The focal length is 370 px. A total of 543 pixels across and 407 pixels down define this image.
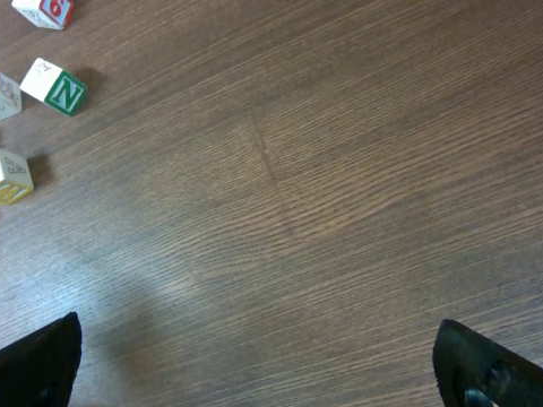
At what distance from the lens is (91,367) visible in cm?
25.2

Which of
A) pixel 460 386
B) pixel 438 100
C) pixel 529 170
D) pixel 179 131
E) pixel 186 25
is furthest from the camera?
pixel 186 25

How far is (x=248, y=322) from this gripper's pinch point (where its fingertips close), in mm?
148

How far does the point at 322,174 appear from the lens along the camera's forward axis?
24.7 cm

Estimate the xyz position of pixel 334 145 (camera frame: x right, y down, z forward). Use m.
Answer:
(0.042, -0.039, 0.249)

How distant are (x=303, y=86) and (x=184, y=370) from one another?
211mm

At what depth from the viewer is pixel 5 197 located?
285 millimetres

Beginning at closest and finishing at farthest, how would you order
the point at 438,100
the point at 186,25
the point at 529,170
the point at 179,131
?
1. the point at 529,170
2. the point at 438,100
3. the point at 179,131
4. the point at 186,25

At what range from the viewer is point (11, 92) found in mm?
309

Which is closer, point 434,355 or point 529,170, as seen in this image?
point 434,355

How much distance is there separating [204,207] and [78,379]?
0.151 m

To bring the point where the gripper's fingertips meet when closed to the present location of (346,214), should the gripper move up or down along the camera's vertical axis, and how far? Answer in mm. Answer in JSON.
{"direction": "up", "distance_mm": 28}

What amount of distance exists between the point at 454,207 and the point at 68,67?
0.327 metres

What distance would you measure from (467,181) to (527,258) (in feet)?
0.176

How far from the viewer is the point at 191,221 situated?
0.259 meters

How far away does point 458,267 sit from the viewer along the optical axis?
0.714 feet

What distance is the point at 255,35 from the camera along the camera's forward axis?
28.1 centimetres

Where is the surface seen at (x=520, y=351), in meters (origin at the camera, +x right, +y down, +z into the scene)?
(0.135, 0.080, 0.203)

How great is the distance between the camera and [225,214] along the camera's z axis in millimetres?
255

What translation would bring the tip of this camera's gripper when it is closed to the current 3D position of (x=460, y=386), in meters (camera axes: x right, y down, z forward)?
(0.047, 0.007, -0.010)

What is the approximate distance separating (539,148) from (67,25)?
0.384 meters

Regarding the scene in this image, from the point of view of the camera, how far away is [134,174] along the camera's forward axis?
0.277m

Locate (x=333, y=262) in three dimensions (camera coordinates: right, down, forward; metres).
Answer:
(0.039, 0.037, 0.233)

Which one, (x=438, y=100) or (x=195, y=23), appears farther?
(x=195, y=23)

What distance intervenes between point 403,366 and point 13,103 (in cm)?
36.3

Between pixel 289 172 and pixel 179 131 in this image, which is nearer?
pixel 289 172

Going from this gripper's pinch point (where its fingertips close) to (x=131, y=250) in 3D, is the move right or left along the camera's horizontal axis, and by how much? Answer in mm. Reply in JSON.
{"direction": "left", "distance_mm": 98}
